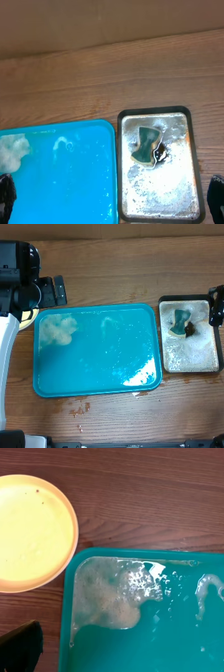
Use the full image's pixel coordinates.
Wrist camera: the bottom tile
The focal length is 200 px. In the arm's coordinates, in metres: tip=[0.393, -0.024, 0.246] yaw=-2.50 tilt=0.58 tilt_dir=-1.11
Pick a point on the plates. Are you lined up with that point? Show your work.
Plates: pixel (14, 532)
Where the gripper would land: (122, 597)
Gap right in the picture: about -0.179 m
Gap up in the picture: about 0.104 m
Picture right, in the arm's axes = (cos(yaw), sin(yaw)) = (cos(-2.50), sin(-2.50)) = (-0.801, -0.598)
Picture up, in the arm's axes = (-sin(yaw), cos(yaw)) = (0.598, -0.801)
Move = gap right * picture right + gap up * picture up = -0.179 * (-0.801, -0.598) + 0.104 * (0.598, -0.801) = (0.206, 0.024) m
Goal = tip + move = (0.393, -0.024) + (0.206, 0.024) = (0.599, 0.000) m
Distance to move = sqrt(0.206^2 + 0.024^2) = 0.207 m
Lined up (within 0.02 m)? 0.207 >= 0.02, so no
